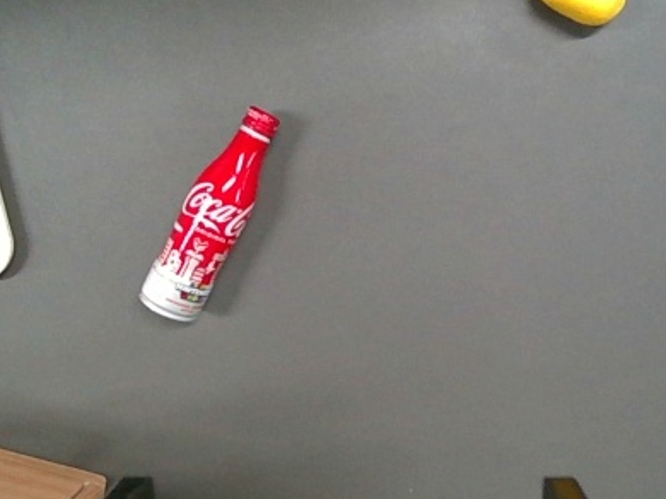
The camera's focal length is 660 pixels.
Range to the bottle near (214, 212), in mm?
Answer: Around 550 mm
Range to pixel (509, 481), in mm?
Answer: Around 618 mm
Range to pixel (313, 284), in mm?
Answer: Around 602 mm
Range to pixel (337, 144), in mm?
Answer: Around 584 mm
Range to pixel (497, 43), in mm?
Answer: Around 565 mm
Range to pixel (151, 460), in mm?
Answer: Around 635 mm
